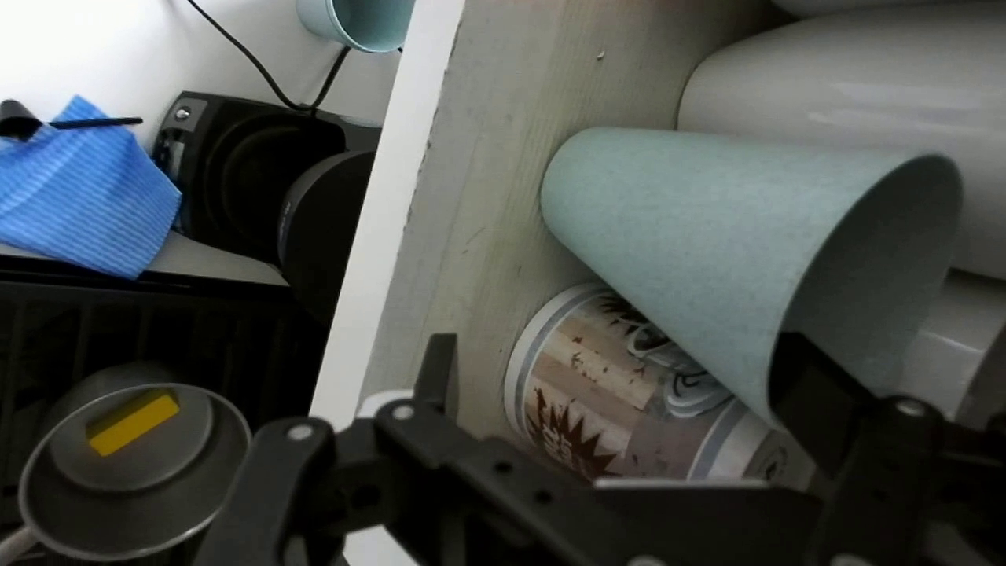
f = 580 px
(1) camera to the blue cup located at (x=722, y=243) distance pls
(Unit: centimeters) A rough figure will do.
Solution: 16 centimeters
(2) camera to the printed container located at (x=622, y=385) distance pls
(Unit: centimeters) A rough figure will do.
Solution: 23 centimeters
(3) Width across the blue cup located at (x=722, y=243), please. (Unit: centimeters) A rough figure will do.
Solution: 8 centimeters
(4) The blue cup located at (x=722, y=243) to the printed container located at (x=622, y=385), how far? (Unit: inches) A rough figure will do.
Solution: 3 inches
